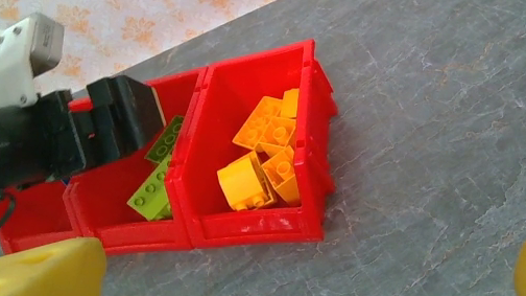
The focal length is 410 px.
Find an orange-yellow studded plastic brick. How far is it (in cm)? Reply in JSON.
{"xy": [269, 106], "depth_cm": 43.1}
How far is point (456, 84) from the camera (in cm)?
39.6
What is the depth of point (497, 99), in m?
0.37
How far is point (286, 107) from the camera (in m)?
0.41
